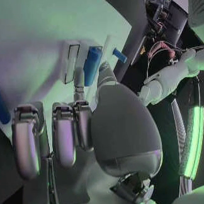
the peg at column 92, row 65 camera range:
13.7 centimetres
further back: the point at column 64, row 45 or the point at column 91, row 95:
The point at column 91, row 95
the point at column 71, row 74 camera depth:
12.8 centimetres
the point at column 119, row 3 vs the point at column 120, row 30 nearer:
The point at column 119, row 3
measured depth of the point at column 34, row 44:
6.3 centimetres
